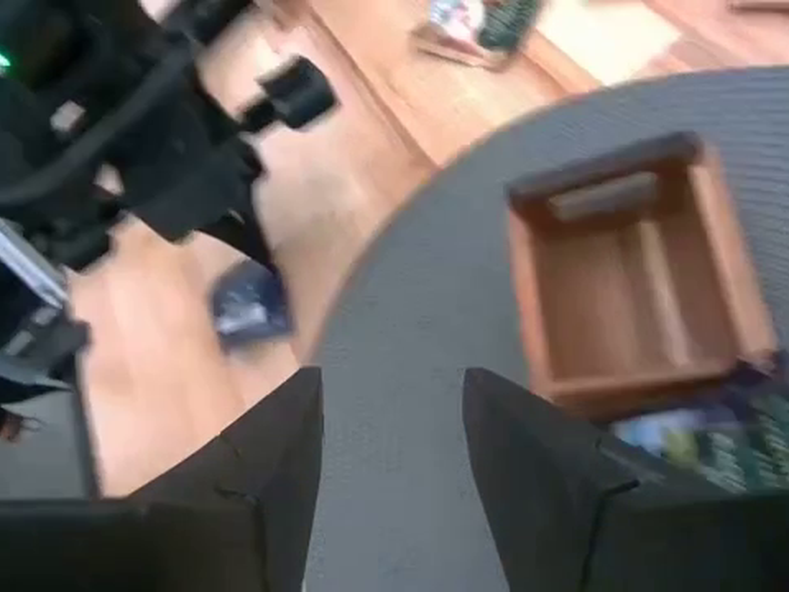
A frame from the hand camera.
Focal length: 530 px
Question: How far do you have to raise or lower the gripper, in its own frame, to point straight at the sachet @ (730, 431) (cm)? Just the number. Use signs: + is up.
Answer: -4.2

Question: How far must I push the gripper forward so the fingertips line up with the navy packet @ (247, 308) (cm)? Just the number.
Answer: 23.1

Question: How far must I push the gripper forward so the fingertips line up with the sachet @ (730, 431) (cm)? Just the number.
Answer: 4.6

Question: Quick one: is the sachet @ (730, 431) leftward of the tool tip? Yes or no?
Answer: no

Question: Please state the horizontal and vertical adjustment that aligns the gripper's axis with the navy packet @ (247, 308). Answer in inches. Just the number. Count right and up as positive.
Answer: -3.0, -2.9

